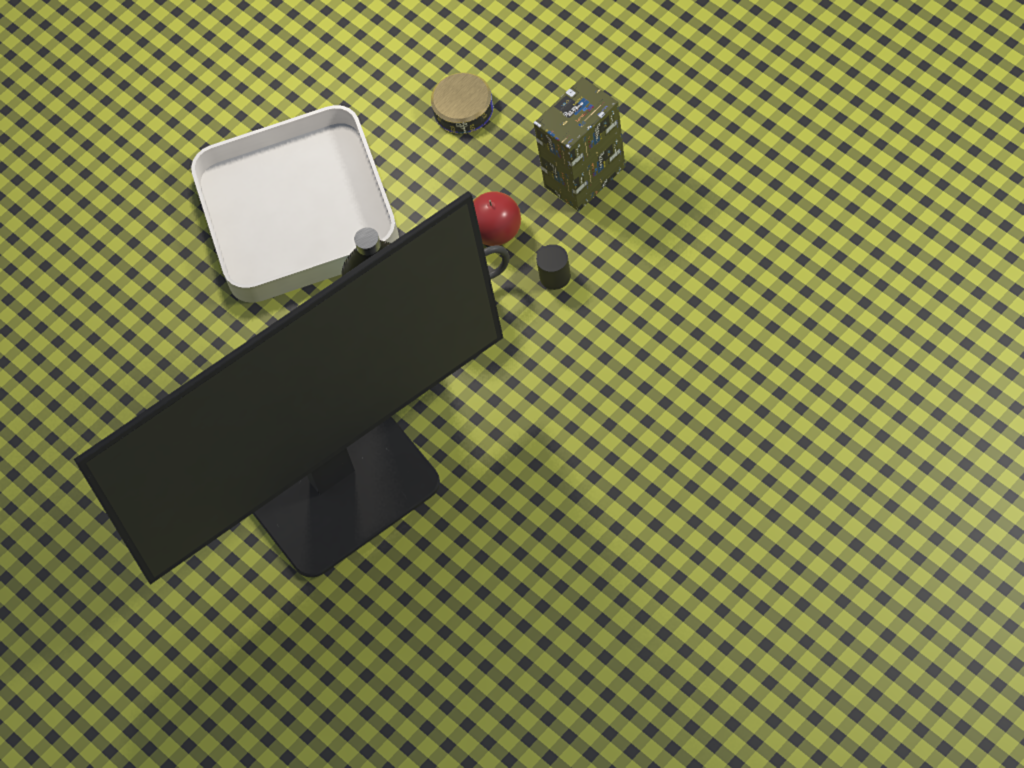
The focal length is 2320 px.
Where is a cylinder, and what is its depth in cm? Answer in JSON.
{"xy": [553, 267], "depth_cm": 305.7}
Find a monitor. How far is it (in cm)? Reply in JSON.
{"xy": [307, 412], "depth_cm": 278.5}
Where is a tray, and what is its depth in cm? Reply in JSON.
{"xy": [291, 201], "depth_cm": 320.4}
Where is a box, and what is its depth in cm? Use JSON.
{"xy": [580, 143], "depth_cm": 303.1}
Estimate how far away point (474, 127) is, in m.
3.220
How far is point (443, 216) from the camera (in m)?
2.662
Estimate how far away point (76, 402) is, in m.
3.091
